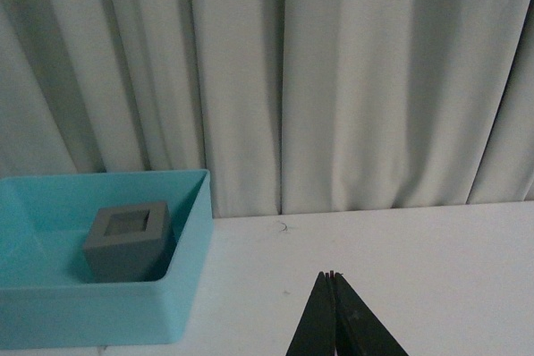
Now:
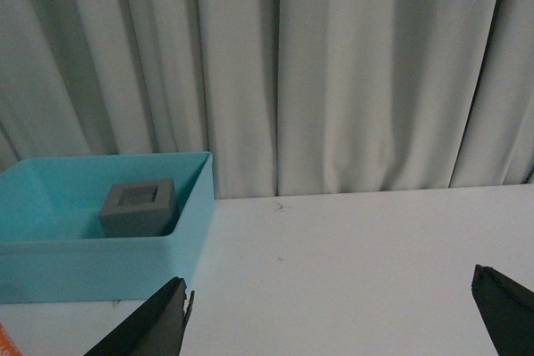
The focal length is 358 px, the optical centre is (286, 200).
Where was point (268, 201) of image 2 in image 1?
[271, 221]
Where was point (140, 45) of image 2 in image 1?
[128, 52]
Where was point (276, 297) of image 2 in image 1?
[284, 340]
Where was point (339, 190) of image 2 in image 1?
[348, 207]
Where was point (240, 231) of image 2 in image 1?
[241, 257]
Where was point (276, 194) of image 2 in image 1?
[280, 212]
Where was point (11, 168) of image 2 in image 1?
out of view
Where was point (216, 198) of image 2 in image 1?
[214, 217]
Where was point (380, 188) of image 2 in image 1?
[392, 205]
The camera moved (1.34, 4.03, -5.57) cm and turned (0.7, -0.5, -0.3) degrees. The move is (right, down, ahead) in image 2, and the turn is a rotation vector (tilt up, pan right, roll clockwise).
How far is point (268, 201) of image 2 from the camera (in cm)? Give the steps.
Same point in image 1: (271, 221)
Lens distortion: small
Corrected for the turn = (271, 221) rotated by (-0.7, 0.5, 0.3) degrees = (274, 225)
Parallax in y = 225 - 201 = 24 px
Pixels from centre = 225 - 200 = 25 px
Depth = (focal length * move down - pixels from centre * move ahead) / parallax = (358 * 4.03 - 25 * (-5.57)) / 24 = (1442.74 - (-139.25)) / 24 = 1581.99 / 24 = 65.9 cm
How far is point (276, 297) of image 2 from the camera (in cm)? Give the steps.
Same point in image 1: (284, 340)
Lens distortion: small
Corrected for the turn = (284, 340) rotated by (-0.7, 0.5, 0.3) degrees = (286, 345)
Parallax in y = 345 - 297 = 48 px
Pixels from centre = 345 - 200 = 145 px
Depth = (focal length * move down - pixels from centre * move ahead) / parallax = (358 * 4.03 - 145 * (-5.57)) / 48 = (1442.74 - (-807.65)) / 48 = 2250.39 / 48 = 46.9 cm
